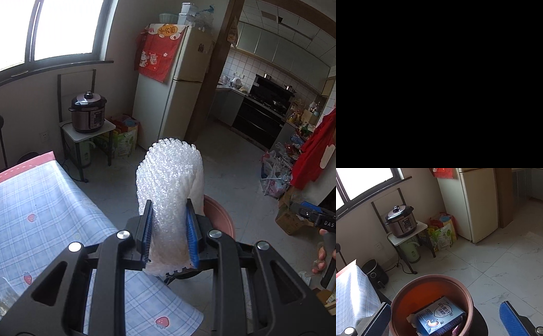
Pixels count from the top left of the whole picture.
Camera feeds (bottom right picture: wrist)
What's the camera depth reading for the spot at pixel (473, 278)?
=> about 4.1 ft
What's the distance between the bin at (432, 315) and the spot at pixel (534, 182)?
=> about 9.6 ft
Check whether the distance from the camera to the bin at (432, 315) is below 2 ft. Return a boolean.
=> true
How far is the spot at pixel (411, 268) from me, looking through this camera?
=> about 4.8 ft
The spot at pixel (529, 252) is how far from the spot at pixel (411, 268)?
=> about 4.4 ft
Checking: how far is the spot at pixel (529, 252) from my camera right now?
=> about 4.2 ft
